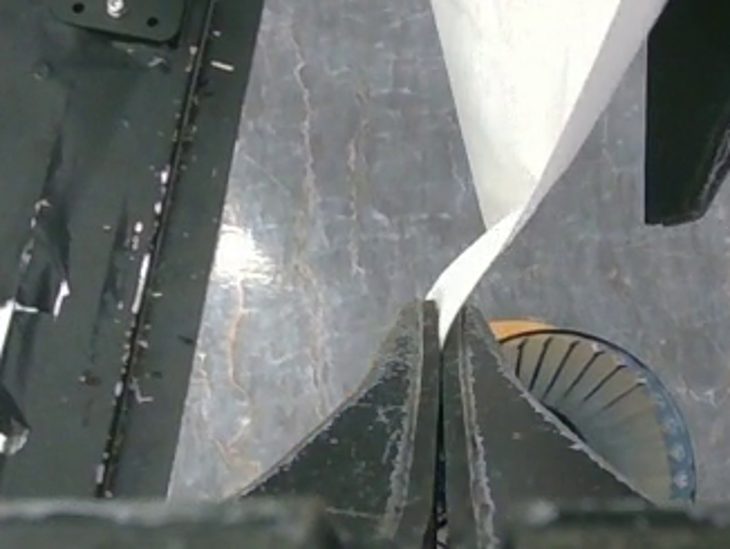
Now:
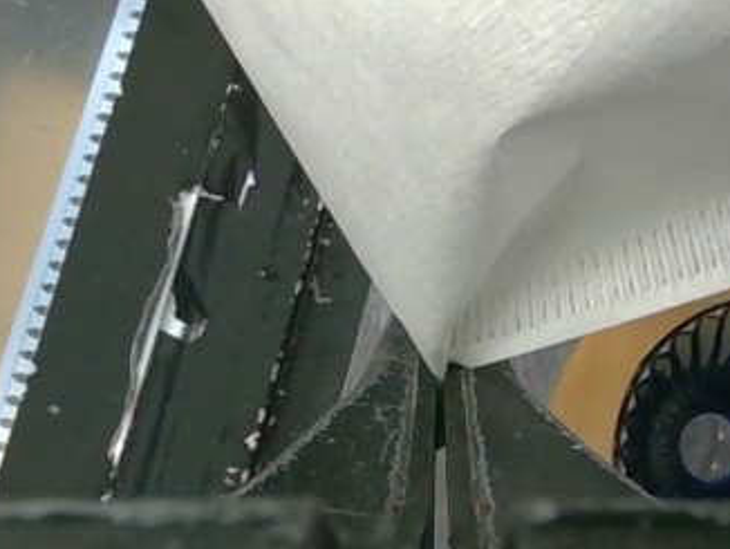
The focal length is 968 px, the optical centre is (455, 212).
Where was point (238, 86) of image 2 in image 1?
[47, 202]
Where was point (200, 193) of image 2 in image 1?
[14, 307]
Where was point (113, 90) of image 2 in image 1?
out of view
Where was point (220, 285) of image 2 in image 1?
[39, 395]
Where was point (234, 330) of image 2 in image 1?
[55, 438]
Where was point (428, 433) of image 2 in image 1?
on the gripper
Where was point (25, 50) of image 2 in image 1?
out of view
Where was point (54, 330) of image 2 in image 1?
out of view
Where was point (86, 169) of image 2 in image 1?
out of view
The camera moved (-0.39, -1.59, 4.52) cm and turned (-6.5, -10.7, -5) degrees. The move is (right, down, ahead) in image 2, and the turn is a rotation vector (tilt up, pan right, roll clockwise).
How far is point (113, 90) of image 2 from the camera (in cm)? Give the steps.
Same point in image 1: out of view, so can't triangulate
Depth by eye ≈ 48.0 cm
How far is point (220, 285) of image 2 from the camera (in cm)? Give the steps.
Same point in image 1: (39, 395)
Lens distortion: small
With the camera's turn undone = (39, 395) rotated by (6.5, 10.7, 5) degrees = (235, 249)
Parallax in y = 249 - 285 = -36 px
Pixels from centre = 249 - 212 = 37 px
Depth = (focal length * move down - pixels from centre * move ahead) / parallax = (968 * (-1.59) - 37 * 4.52) / (-36) = (-1539.12 - 167.24) / (-36) = -1706.36 / (-36) = 47.4 cm
